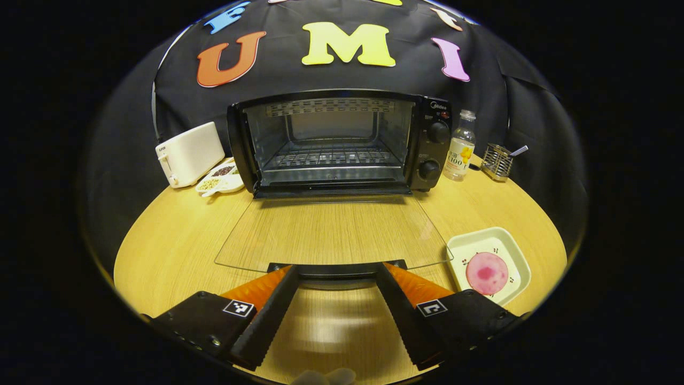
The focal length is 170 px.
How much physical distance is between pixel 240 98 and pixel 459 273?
2.353 ft

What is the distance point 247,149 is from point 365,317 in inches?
11.05

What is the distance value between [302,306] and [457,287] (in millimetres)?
163

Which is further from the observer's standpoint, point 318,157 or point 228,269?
point 318,157

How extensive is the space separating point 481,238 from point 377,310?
0.595ft

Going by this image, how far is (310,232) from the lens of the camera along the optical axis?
0.706ft

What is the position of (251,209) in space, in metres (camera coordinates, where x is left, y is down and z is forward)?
(0.149, 0.024, 0.255)

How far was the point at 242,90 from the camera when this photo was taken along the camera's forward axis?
0.391 metres

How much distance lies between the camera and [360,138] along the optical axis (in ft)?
1.312

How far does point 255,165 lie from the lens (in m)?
0.240

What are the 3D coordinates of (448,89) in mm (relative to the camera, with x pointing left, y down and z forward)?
(-416, -473, 434)

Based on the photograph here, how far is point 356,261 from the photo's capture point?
17.5 centimetres

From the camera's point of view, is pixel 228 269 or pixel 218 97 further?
pixel 218 97

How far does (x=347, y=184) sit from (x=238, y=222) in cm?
18.5

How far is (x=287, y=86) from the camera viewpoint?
0.420 metres

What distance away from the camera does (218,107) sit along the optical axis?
400 millimetres

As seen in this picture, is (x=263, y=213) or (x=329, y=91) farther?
(x=263, y=213)

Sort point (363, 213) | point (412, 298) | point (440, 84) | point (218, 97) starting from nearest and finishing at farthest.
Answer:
point (412, 298) < point (363, 213) < point (218, 97) < point (440, 84)

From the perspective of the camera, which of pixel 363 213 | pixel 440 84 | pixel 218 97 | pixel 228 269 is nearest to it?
pixel 228 269

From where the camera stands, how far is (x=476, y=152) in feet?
1.894

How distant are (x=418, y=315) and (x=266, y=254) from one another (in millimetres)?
179

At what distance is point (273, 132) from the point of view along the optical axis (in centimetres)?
29.8

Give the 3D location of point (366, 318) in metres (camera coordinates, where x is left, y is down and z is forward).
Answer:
(-0.024, 0.128, 0.117)
